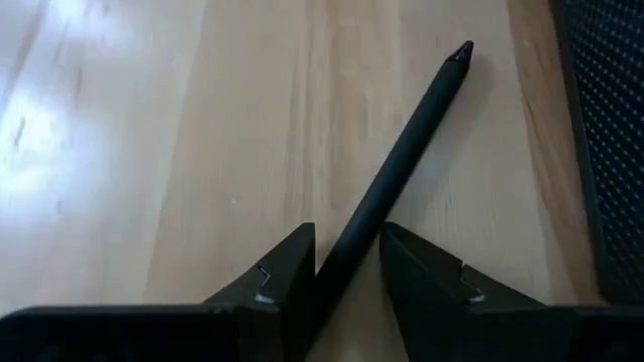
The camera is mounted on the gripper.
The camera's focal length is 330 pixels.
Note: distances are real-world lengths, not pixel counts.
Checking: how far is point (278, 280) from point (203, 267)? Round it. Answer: I get 0.04m.
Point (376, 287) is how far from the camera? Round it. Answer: Depth: 0.10m.
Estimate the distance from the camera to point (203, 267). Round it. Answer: The depth is 0.10m.
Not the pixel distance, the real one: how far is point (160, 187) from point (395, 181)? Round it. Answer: Around 0.08m.
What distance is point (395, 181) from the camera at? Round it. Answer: Close to 0.10m.
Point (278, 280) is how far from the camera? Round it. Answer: About 0.07m from the camera.
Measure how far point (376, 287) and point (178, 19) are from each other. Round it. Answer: approx 0.12m
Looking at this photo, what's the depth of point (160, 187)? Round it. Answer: The camera is 0.11m from point (160, 187).
